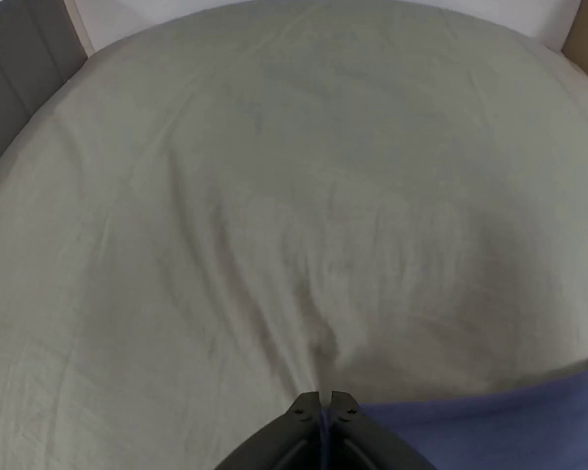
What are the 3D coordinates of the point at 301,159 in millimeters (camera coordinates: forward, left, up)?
(182, -4, 51)

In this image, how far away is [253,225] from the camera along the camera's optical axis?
157 mm

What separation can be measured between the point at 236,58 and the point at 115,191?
0.727 ft

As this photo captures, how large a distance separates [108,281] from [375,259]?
159mm

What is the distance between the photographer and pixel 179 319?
131mm

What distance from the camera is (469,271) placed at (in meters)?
0.129

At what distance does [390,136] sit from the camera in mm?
190

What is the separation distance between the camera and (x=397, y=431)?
0.092m

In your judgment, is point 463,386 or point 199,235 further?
point 199,235

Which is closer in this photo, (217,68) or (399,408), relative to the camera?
(399,408)

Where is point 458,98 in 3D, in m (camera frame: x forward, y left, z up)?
(0.223, -0.154, 0.140)

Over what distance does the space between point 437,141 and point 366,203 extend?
0.291 ft

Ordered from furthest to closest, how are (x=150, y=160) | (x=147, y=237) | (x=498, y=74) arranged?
(x=498, y=74), (x=150, y=160), (x=147, y=237)

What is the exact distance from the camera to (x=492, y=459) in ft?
0.244

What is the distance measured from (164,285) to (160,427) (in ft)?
0.243

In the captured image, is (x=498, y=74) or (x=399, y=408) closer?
(x=399, y=408)

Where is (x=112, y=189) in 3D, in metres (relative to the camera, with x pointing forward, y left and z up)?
(0.193, 0.144, 0.040)

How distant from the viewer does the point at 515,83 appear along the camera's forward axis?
258mm

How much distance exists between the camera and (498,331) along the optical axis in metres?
0.109

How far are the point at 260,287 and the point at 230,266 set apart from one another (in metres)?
0.021

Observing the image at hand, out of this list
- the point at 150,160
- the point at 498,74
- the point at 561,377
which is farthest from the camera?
the point at 498,74

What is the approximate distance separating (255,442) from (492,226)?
169mm

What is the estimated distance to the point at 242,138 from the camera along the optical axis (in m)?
0.201
